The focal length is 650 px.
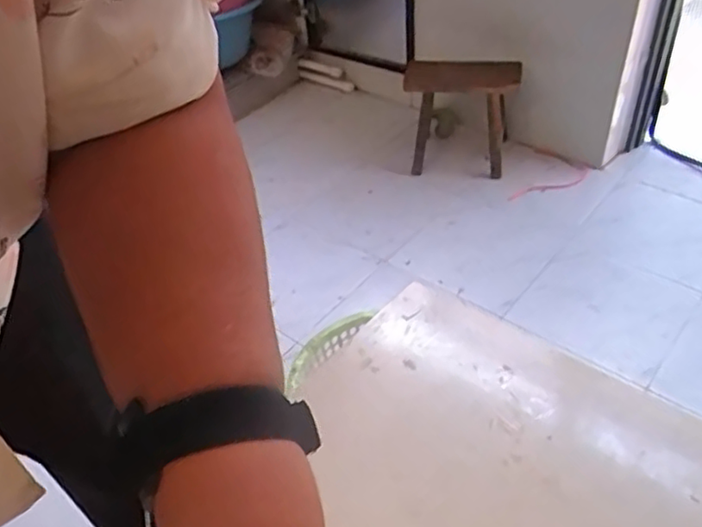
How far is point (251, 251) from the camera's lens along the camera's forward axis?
0.880ft

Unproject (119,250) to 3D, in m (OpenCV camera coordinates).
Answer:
(-0.092, -0.005, 0.259)

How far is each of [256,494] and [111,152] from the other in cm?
14.6

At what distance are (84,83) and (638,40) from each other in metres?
1.276

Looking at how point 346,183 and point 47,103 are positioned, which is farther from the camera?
point 346,183

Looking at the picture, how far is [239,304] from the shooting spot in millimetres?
254

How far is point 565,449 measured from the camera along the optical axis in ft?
1.724

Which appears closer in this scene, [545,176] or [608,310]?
[608,310]

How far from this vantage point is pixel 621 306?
132.3 cm

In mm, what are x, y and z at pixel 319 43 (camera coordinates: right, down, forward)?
(-91, -635, 1899)

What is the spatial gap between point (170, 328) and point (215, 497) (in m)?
0.067

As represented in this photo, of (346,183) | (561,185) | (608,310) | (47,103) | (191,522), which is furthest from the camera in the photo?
(346,183)

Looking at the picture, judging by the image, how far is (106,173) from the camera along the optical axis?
264mm

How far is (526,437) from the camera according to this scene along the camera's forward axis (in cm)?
53.4

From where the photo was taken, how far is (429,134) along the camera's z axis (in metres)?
1.656

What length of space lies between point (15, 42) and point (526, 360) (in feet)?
1.606

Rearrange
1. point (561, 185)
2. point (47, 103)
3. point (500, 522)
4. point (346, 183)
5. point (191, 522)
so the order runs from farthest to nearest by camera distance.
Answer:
1. point (346, 183)
2. point (561, 185)
3. point (500, 522)
4. point (47, 103)
5. point (191, 522)

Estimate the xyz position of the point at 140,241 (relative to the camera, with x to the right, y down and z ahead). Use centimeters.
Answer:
(-8.3, -0.9, 25.6)

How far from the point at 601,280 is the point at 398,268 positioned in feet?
1.416

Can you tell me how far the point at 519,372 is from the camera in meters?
0.584

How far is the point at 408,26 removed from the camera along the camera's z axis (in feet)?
5.489

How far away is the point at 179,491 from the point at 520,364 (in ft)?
1.399

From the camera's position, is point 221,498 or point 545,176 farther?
point 545,176
